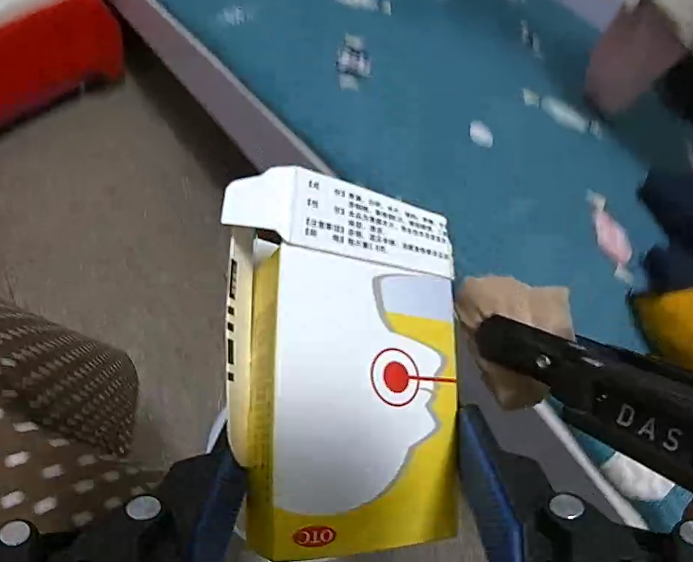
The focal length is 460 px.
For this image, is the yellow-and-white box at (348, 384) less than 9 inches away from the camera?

Yes.

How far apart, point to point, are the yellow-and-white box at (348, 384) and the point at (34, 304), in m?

0.987

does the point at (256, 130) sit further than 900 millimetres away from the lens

No.

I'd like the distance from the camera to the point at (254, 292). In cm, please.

10.8

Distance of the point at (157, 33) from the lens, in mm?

841

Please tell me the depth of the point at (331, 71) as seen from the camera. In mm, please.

686

